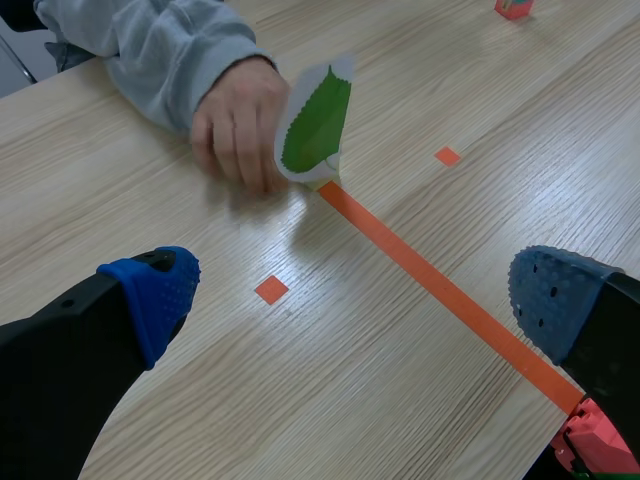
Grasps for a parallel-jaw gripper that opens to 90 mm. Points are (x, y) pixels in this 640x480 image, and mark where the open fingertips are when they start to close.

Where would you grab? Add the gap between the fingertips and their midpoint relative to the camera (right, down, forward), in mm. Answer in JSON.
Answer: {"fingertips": [[265, 120], [366, 89]], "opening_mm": 78, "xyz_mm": [-4, -102, 278]}

